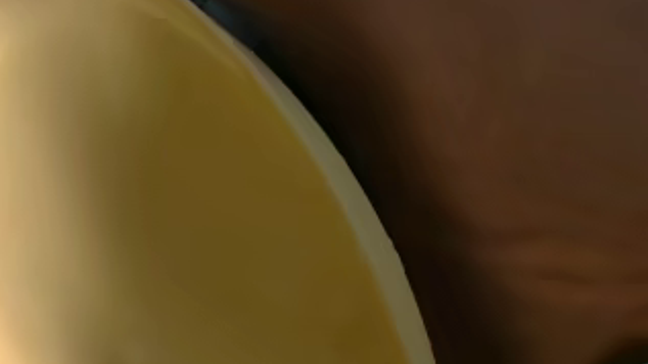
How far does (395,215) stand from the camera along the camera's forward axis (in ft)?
1.023

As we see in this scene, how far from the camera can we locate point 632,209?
1.247 ft

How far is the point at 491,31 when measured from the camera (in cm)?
36.2

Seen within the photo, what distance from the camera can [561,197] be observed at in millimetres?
357

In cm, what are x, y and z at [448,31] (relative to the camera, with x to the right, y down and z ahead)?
(6.6, -7.8, 35.0)

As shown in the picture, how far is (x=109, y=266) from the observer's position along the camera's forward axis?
0.442 feet

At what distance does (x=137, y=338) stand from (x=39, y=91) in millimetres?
51

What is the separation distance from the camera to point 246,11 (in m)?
0.302

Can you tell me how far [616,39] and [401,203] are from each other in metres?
0.199

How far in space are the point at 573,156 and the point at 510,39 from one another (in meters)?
0.075

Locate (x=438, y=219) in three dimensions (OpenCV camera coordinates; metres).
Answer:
(0.057, 0.018, 0.321)

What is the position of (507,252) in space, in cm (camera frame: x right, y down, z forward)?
(9.6, 3.6, 33.4)

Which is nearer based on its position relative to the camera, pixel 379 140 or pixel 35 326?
pixel 35 326

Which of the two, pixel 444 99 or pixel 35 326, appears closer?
pixel 35 326

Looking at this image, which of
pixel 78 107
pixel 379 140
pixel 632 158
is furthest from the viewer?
pixel 632 158

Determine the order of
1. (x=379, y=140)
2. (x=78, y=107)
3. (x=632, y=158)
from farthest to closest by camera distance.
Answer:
(x=632, y=158) → (x=379, y=140) → (x=78, y=107)

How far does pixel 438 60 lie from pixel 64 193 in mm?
241

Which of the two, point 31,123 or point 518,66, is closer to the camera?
point 31,123

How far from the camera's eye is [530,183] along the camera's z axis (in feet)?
1.151

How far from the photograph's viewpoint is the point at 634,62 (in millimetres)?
409

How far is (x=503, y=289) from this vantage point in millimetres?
328

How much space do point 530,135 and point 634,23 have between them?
130mm

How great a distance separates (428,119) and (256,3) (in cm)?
9.6
